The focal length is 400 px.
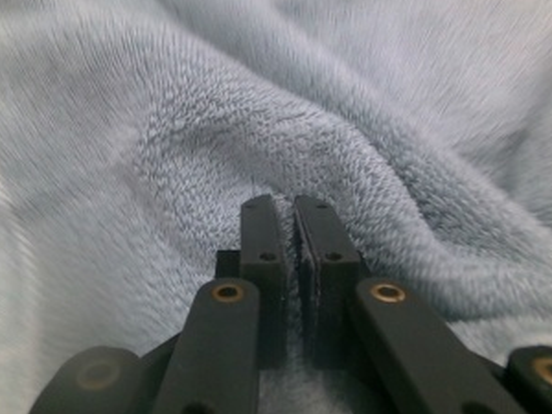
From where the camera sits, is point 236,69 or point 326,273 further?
point 236,69

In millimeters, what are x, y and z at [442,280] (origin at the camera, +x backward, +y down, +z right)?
(-90, 16, 36)

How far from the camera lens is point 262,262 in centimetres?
8.0

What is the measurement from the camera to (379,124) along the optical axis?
121 mm

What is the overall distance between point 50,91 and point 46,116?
12mm

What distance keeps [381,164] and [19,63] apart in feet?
0.476

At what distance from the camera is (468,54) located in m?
0.152

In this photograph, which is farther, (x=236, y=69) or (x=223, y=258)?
(x=236, y=69)

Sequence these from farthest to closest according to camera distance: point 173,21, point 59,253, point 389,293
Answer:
point 173,21 > point 59,253 > point 389,293

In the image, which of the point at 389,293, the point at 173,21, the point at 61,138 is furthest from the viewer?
the point at 173,21

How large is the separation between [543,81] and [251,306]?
130 millimetres

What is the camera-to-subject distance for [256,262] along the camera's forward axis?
80 millimetres

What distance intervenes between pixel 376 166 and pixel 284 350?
2.09 inches

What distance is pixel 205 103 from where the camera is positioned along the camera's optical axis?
12.4 centimetres

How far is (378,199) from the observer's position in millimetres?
100

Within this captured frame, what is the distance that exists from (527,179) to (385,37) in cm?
7.9

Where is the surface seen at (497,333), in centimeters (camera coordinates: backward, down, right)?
(-8.5, 2.6, 4.5)

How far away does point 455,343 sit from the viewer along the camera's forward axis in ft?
0.208

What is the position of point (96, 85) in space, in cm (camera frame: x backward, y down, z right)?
(-14.2, -4.5, -6.6)

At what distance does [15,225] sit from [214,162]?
63 millimetres

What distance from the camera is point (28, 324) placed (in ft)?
0.316

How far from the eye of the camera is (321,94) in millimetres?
133

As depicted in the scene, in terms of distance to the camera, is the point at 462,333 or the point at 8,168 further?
the point at 8,168
